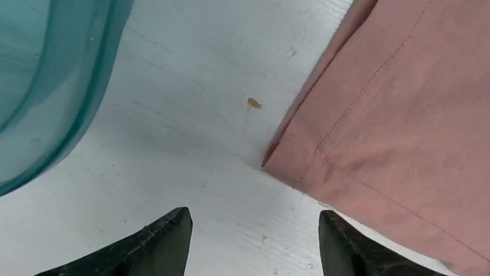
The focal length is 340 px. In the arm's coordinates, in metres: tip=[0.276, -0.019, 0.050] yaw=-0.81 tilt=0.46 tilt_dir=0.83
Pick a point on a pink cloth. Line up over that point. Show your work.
Pink cloth: pixel (413, 130)
Going straight down, the gripper lands at: (258, 181)
Gap right in the picture: about 0.076 m
Gap up in the picture: about 0.031 m
Picture right, in the arm's axes = (cos(yaw), sin(yaw)) = (cos(-0.81), sin(-0.81)) = (0.689, -0.724)
Picture up, in the arm's axes = (-sin(yaw), cos(yaw)) = (0.724, 0.689)
Move = gap right * picture right + gap up * picture up = 0.076 * (0.689, -0.724) + 0.031 * (0.724, 0.689) = (0.075, -0.034) m
New position = tip + move = (0.276, -0.019) + (0.075, -0.034) = (0.351, -0.053) m
Length of the move = sqrt(0.075^2 + (-0.034)^2) = 0.082 m
Lined up before the move (within 0.02 m)? 0.082 >= 0.02, so no
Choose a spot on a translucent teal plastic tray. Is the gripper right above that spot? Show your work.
Translucent teal plastic tray: pixel (61, 17)
Going straight down, the gripper lands at: (258, 181)
Gap right in the picture: about -0.089 m
Gap up in the picture: about 0.082 m
Picture right, in the arm's axes = (cos(yaw), sin(yaw)) = (cos(-0.81), sin(-0.81)) = (0.689, -0.724)
Picture up, in the arm's axes = (-sin(yaw), cos(yaw)) = (0.724, 0.689)
Move = gap right * picture right + gap up * picture up = -0.089 * (0.689, -0.724) + 0.082 * (0.724, 0.689) = (-0.002, 0.121) m
New position = tip + move = (0.276, -0.019) + (-0.002, 0.121) = (0.274, 0.102) m
Length of the move = sqrt((-0.002)^2 + 0.121^2) = 0.121 m
Lined up (within 0.02 m)? 0.121 >= 0.02, so no
